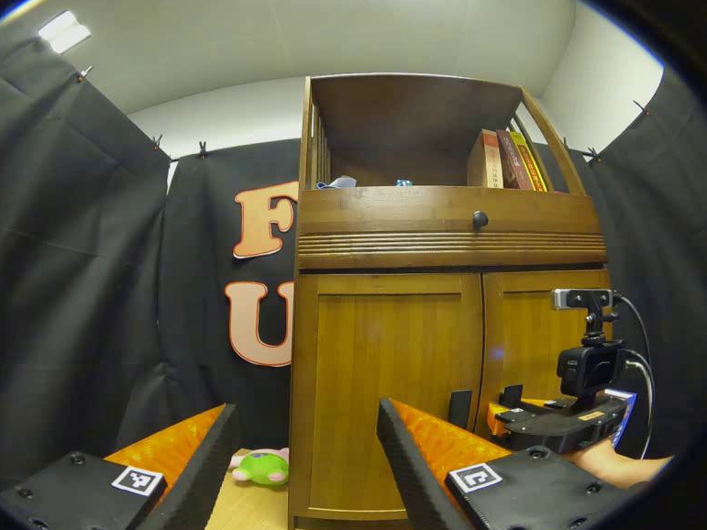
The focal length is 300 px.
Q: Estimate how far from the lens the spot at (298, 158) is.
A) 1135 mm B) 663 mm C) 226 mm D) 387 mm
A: A) 1135 mm
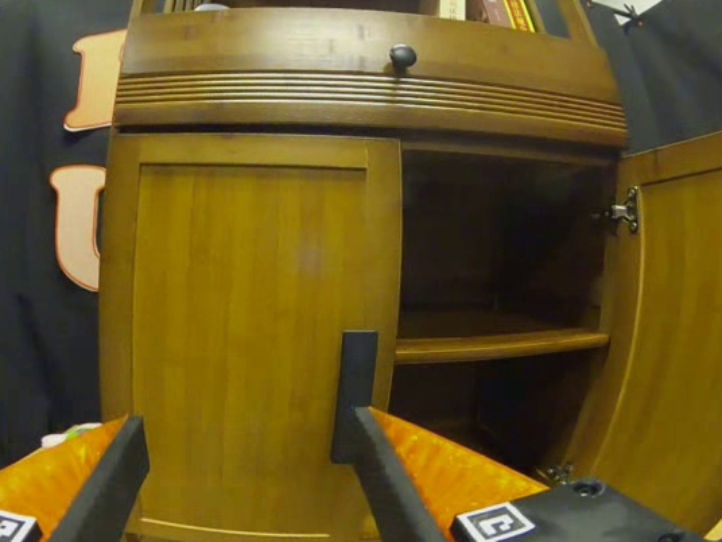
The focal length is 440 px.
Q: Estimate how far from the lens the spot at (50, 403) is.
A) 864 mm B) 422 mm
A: A) 864 mm
